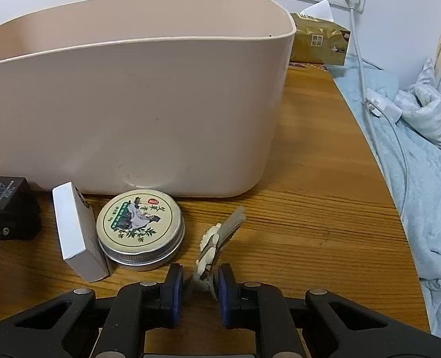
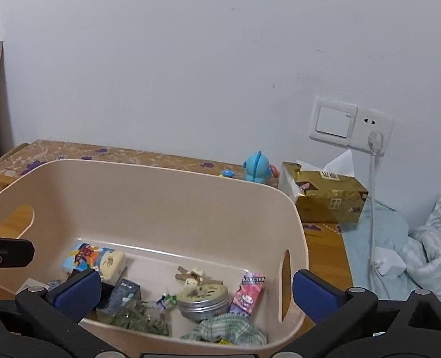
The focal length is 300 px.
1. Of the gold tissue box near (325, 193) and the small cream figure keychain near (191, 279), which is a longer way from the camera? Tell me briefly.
The gold tissue box.
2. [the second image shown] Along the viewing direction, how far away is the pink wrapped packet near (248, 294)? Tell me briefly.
Depth: 11.8 inches.
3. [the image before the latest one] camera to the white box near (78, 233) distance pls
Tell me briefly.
5.9 inches, roughly.
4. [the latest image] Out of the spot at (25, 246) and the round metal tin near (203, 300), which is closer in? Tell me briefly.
The spot at (25, 246), I think.
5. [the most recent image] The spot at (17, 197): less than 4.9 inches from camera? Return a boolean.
false
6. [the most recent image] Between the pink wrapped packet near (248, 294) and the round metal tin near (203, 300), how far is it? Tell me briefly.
Around 1.9 inches, point to point.
